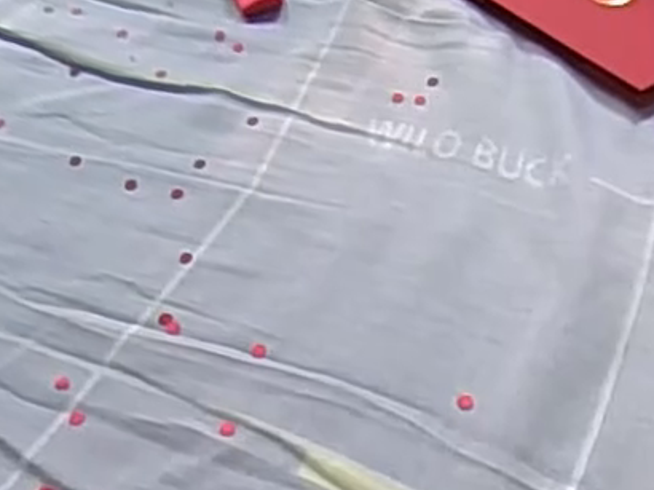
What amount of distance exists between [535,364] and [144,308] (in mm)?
144

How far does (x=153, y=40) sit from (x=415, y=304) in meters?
0.228

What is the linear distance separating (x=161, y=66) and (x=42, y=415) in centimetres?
20.6

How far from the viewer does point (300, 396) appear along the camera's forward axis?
365mm

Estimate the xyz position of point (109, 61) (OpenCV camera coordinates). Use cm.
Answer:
(-10.5, -8.9, 52.9)

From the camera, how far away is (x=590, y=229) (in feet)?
1.324

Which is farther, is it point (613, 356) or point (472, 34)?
point (472, 34)

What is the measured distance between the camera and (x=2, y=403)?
1.251 feet

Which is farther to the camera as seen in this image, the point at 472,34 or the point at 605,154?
the point at 472,34

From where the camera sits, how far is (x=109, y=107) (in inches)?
19.86

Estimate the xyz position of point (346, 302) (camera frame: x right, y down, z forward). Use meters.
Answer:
(0.007, 0.021, 0.396)

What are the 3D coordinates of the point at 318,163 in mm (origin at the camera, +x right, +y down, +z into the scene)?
(-4, -34, 456)

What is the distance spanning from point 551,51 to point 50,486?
287mm

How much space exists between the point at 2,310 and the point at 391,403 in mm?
155

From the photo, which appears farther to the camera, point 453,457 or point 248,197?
point 248,197

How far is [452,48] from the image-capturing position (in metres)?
0.505

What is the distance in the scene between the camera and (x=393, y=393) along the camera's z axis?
0.361 metres

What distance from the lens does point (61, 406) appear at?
0.378 meters

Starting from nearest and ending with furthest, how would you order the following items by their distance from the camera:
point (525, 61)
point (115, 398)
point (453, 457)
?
point (453, 457) → point (115, 398) → point (525, 61)

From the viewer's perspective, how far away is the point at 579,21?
505mm

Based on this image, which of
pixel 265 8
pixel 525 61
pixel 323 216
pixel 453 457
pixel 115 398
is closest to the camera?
pixel 453 457

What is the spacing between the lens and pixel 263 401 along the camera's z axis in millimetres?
366

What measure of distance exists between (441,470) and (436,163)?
5.90 inches
